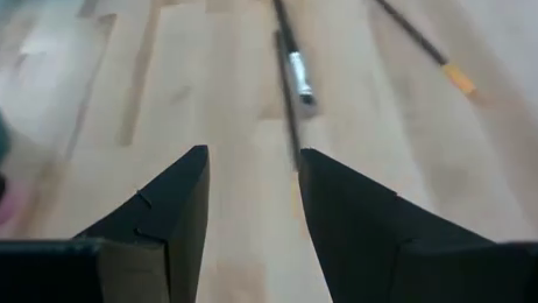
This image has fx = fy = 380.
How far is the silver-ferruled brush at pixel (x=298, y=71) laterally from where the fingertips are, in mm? Right: 45 millimeters.
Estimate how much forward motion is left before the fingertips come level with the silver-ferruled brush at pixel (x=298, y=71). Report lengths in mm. 163 millimeters.
